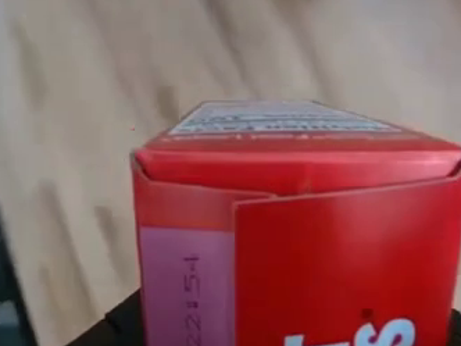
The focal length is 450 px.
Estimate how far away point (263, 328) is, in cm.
5.6
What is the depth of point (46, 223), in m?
0.441
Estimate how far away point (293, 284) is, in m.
0.054
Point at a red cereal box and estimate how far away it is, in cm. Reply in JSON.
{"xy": [302, 198], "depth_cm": 5.1}
